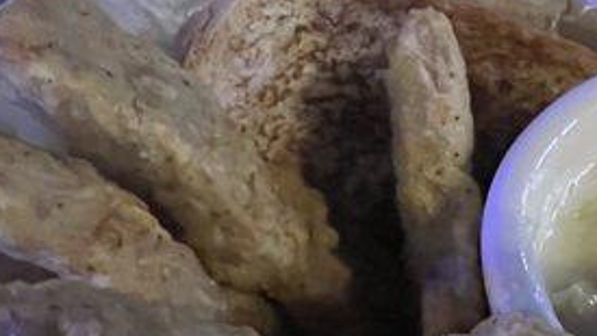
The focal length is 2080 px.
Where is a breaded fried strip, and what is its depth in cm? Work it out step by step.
Position in the image: (166, 146)
Opposite edges: (9, 3), (339, 298)
Span in the image = √((339 − 9)² + (298 − 3)²) = 443 px
True span ≈ 9.5 cm
Depth = focal length × true span ÷ span in the image = 2080 × 9.5 ÷ 443 = 44.6 cm
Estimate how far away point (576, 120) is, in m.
0.496
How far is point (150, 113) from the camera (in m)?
0.439
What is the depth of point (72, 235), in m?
0.425
